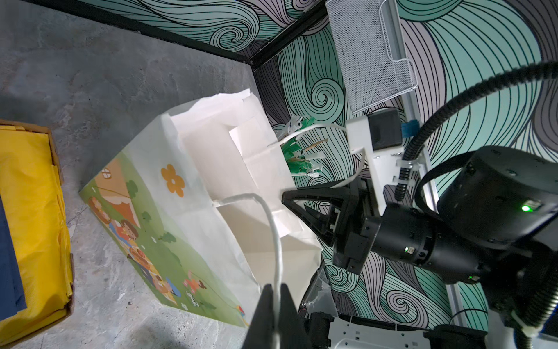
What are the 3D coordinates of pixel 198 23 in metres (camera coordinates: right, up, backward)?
(-0.195, 0.368, -0.495)

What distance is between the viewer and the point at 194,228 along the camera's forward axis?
0.160 m

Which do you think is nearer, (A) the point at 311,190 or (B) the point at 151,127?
(B) the point at 151,127

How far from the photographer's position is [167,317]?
336 mm

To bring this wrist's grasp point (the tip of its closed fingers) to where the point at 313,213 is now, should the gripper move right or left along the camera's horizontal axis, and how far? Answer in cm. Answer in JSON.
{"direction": "right", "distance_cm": 4.7}

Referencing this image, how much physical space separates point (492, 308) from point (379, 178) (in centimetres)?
15.2

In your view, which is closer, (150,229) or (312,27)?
(150,229)

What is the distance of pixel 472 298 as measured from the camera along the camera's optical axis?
0.565 meters

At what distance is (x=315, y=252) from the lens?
0.850 ft

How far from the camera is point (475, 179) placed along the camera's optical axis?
0.496ft

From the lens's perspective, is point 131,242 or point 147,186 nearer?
point 147,186

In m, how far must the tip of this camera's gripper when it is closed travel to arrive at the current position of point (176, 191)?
0.102

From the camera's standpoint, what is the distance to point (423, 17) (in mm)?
482

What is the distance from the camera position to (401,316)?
70.4 centimetres

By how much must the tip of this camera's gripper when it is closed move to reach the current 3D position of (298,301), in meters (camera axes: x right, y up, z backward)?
(0.026, -0.071, -0.116)

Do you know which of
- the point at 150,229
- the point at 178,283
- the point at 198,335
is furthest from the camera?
the point at 198,335

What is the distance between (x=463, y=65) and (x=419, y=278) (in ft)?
1.924

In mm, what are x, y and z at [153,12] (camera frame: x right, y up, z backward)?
(-262, 335, -418)

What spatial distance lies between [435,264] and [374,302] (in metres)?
0.707

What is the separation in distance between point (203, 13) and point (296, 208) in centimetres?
51.0

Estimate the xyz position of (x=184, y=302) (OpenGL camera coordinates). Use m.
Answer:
(-0.122, -0.156, -0.264)

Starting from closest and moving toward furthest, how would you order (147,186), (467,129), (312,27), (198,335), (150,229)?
(147,186) → (150,229) → (198,335) → (467,129) → (312,27)

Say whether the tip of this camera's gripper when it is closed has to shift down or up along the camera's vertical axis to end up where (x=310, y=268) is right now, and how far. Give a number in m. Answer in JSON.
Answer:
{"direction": "down", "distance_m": 0.051}

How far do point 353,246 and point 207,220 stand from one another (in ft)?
0.444

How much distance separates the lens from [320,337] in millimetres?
451

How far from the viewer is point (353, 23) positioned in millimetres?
489

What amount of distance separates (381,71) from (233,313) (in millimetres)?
569
